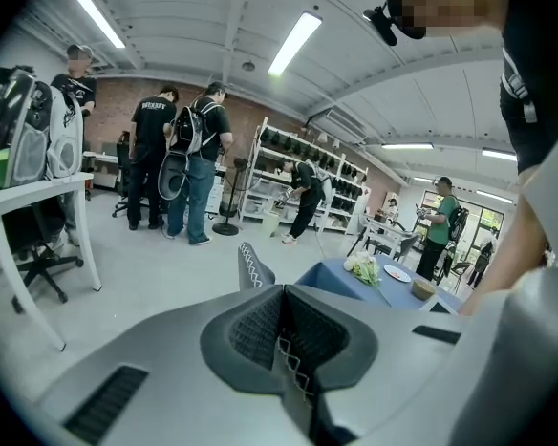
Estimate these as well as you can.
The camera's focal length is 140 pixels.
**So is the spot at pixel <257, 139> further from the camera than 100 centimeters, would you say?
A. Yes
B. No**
A

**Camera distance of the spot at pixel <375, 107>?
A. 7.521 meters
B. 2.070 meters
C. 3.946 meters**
B

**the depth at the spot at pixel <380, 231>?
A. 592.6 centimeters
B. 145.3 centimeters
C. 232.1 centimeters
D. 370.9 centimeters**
C

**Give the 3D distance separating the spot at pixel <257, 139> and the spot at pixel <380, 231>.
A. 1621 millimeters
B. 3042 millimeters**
B

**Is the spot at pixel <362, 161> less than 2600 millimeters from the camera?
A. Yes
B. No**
B

